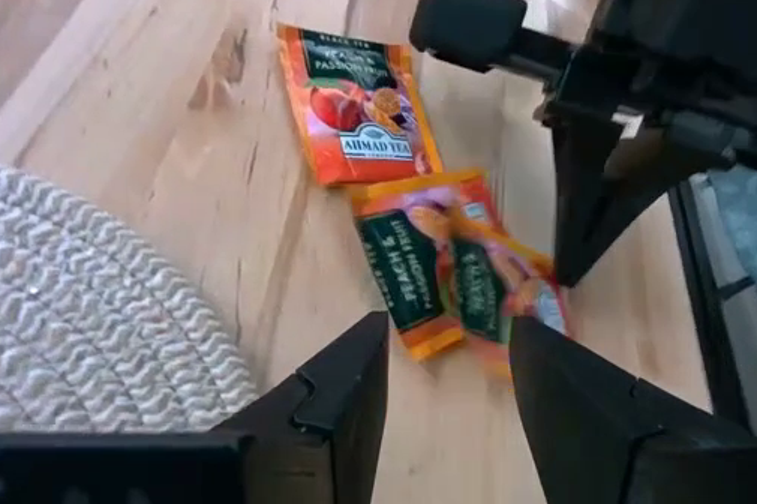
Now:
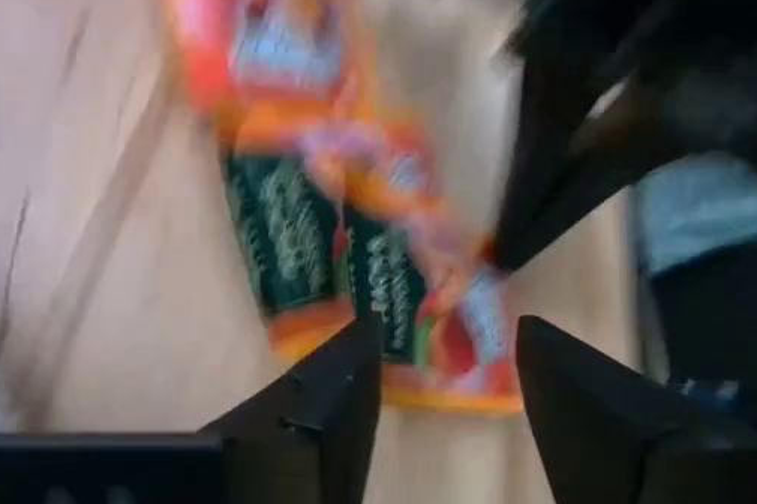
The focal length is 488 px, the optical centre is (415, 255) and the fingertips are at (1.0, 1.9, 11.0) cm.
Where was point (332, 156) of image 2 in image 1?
[421, 209]
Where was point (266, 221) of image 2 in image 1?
[387, 260]
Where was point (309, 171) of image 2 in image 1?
[410, 221]
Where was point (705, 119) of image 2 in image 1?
[704, 142]
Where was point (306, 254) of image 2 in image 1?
[419, 284]
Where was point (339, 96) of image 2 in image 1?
[419, 167]
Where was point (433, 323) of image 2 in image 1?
[514, 316]
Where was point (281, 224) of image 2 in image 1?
[397, 262]
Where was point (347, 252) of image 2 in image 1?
[448, 278]
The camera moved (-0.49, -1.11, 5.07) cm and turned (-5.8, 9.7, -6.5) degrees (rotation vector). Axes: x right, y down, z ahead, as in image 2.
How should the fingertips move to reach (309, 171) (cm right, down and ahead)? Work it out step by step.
Same point in image 1: (410, 221)
Lens distortion: small, but the parallax is too slight for a reliable depth
Estimated depth ~ 13.3 cm
Right of the camera = (x - centre x) * depth / focal length = (309 - 415) * 13.3 / 488 = -2.9 cm
Down from the camera = (y - centre y) * depth / focal length = (171 - 255) * 13.3 / 488 = -2.3 cm
Offset = (right, down, depth) - fingertips = (-2.9, -2.3, 13.3) - (1.0, 1.9, 11.0) = (-3.9, -4.2, 2.3) cm
Between the fingers? no
